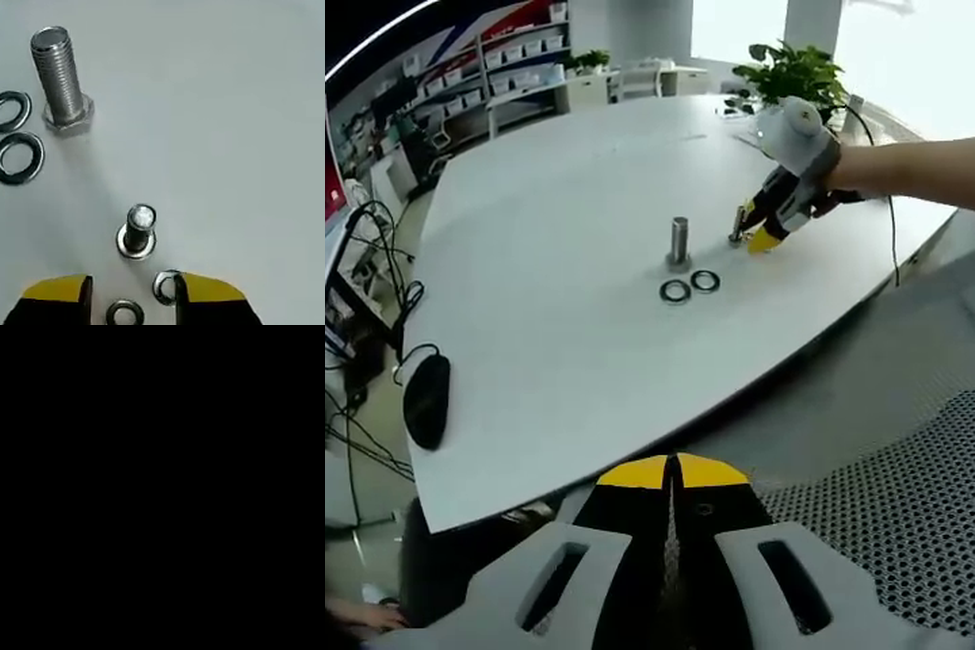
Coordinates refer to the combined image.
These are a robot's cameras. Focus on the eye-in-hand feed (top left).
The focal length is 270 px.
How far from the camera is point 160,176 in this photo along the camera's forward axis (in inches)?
6.11

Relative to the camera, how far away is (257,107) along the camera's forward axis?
191 millimetres

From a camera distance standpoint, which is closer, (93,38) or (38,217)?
(38,217)

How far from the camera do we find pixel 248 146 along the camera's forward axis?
0.17m

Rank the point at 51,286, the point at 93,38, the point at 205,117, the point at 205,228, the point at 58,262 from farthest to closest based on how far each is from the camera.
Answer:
the point at 93,38, the point at 205,117, the point at 205,228, the point at 58,262, the point at 51,286

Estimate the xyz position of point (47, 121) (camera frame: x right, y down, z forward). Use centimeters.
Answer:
(-7.1, -2.6, 15.3)

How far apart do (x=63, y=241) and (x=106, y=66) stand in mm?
129

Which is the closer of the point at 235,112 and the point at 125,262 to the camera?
the point at 125,262

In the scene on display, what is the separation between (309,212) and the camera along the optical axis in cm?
16.0

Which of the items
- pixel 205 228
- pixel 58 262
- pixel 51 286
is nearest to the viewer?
pixel 51 286

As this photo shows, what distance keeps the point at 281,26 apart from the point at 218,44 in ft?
0.35

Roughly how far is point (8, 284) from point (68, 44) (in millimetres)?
126

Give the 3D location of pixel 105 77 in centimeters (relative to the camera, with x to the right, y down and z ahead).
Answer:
(-4.0, -6.2, 18.3)

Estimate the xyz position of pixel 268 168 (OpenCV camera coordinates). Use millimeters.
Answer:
(72, 4, 169)

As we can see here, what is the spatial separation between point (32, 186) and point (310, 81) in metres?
0.25

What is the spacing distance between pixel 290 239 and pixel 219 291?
81 mm

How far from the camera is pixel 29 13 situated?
212 millimetres

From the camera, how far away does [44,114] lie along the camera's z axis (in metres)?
0.16

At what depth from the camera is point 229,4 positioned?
258mm

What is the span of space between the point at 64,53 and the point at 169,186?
91mm

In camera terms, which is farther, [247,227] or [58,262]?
[247,227]

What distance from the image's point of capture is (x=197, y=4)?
24.7 centimetres

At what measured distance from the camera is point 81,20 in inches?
8.32
